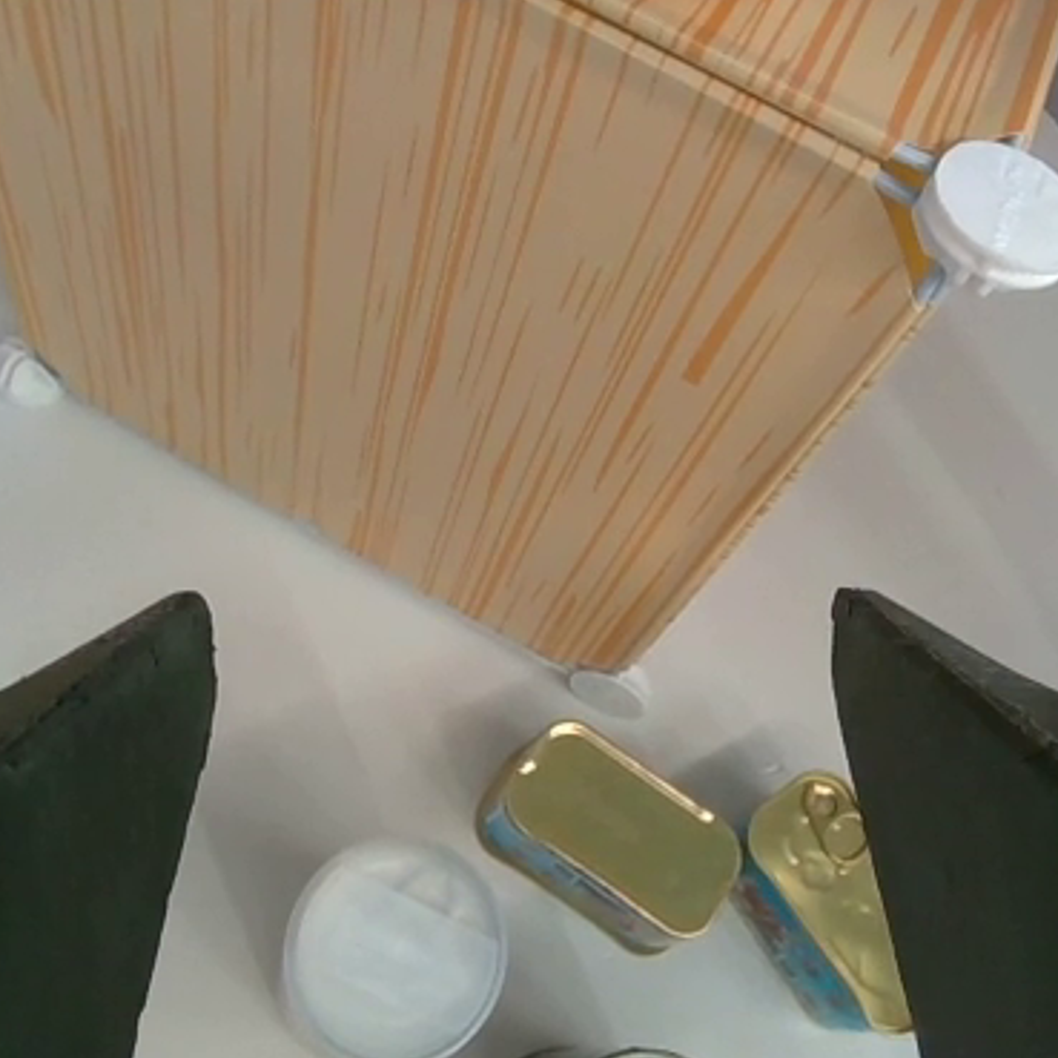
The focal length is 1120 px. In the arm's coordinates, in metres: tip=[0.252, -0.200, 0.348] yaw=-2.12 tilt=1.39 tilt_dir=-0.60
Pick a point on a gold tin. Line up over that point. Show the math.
Gold tin: at (574, 812)
Spot straight below the gripper: (361, 893)
Offset right in the picture ≈ 0.086 m
Offset up in the picture ≈ 0.043 m
Picture right, in the arm's axes = (cos(yaw), sin(yaw)) = (cos(-2.12), sin(-2.12)) = (-0.522, -0.853)
Picture up, in the arm's axes = (-sin(yaw), cos(yaw)) = (0.853, -0.522)
Move = offset right × picture right + offset up × picture up = 0.086 × (-0.522, -0.853) + 0.043 × (0.853, -0.522) = (-0.008, -0.096) m
New position = tip + move = (0.252, -0.200) + (-0.008, -0.096) = (0.244, -0.296) m
Length of the move = √((-0.008)² + (-0.096)²) = 0.096 m
Lined up already (within 0.02 m)? 0.096 ≥ 0.02, so no
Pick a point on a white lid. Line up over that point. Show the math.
White lid: at (397, 950)
Spot straight below the gripper: (361, 893)
Offset right in the picture ≈ 0.011 m
Offset up in the picture ≈ -0.017 m
Picture right, in the arm's axes = (cos(yaw), sin(yaw)) = (cos(-2.12), sin(-2.12)) = (-0.522, -0.853)
Picture up, in the arm's axes = (-sin(yaw), cos(yaw)) = (0.853, -0.522)
Move = offset right × picture right + offset up × picture up = 0.011 × (-0.522, -0.853) + (-0.017) × (0.853, -0.522) = (-0.020, -0.001) m
New position = tip + move = (0.252, -0.200) + (-0.020, -0.001) = (0.232, -0.201) m
Length of the move = √((-0.020)² + (-0.001)²) = 0.02002 m
Lined up already (within 0.02 m)? 0.02002 ≥ 0.02, so no
